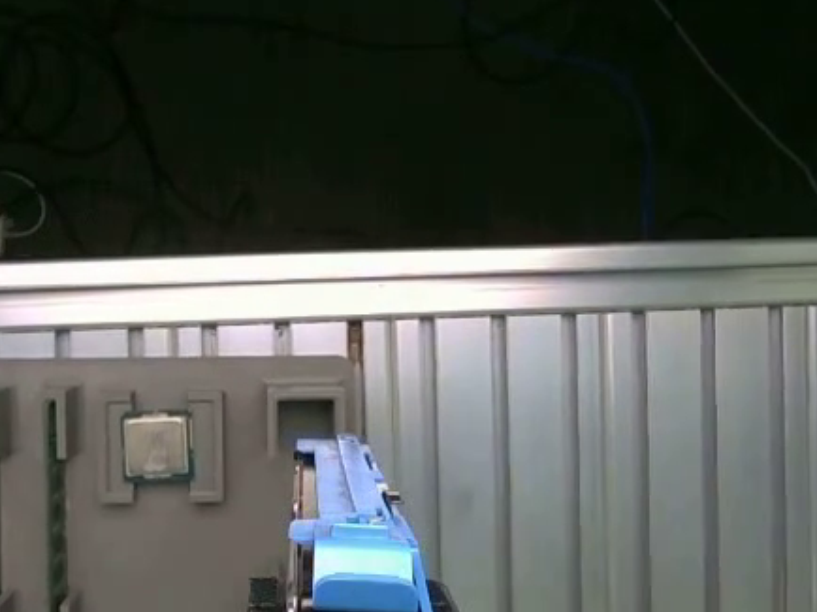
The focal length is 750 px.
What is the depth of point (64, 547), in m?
0.392
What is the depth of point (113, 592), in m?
0.396
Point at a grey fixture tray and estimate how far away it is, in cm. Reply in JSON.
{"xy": [85, 543], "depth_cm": 39.4}
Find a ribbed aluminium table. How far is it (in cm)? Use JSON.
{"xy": [648, 466], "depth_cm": 41.6}
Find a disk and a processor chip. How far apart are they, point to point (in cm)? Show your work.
Disk: pixel (345, 513), depth: about 15.9 cm
Processor chip: pixel (160, 449), depth: about 38.5 cm
Gap across the image: about 8.8 cm
Depth gap = 38.5 - 15.9 = 22.6 cm
Distance = sqrt(gap across the image^2 + depth gap^2) = sqrt(8.8^2 + 22.6^2) = 24.3 cm
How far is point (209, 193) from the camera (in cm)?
122.1
